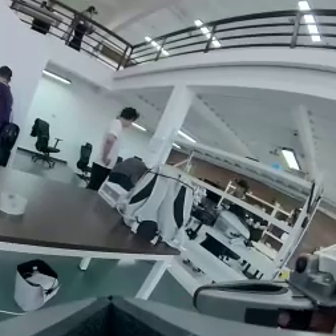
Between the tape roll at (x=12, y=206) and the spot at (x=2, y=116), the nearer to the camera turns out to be the tape roll at (x=12, y=206).
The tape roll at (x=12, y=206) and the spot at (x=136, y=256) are 0.60 m apart.
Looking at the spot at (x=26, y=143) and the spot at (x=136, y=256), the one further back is the spot at (x=26, y=143).
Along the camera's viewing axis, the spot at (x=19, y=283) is 0.83 m out.
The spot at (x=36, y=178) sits 1.12 m from the camera.
